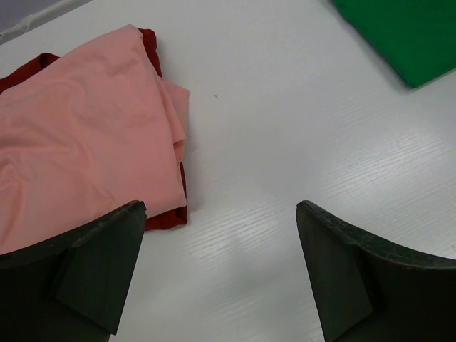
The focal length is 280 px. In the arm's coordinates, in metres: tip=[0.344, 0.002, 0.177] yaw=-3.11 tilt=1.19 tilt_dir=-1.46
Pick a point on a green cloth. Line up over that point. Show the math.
Green cloth: at (412, 32)
Where the gripper would land: (251, 232)
Error right in the picture ~ 0.194 m
Error up in the picture ~ 0.224 m
Picture right, in the arm's axes = (cos(yaw), sin(yaw)) = (cos(-3.11), sin(-3.11)) = (-1.000, -0.032)
Picture up, in the arm's axes = (-sin(yaw), cos(yaw)) = (0.032, -1.000)
Move = error right * picture right + error up * picture up = 0.194 * (-1.000, -0.032) + 0.224 * (0.032, -1.000) = (-0.187, -0.230) m
New position = tip + move = (0.344, 0.002) + (-0.187, -0.230) = (0.157, -0.228) m
Distance to move = sqrt((-0.187)**2 + (-0.230)**2) = 0.296 m
Lined up already (within 0.02 m)? 0.296 >= 0.02, so no
